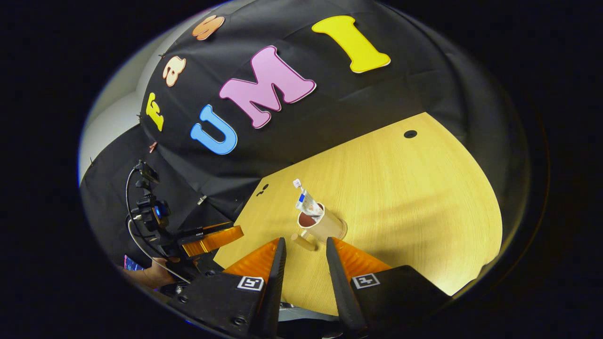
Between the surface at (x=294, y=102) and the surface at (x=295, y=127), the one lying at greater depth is the surface at (x=295, y=127).
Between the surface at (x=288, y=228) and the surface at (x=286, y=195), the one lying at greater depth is the surface at (x=286, y=195).
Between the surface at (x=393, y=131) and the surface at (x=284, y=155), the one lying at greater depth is the surface at (x=284, y=155).
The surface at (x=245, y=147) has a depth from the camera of seventy-nine centimetres.
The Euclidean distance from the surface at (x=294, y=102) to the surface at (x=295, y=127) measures fourteen centimetres.
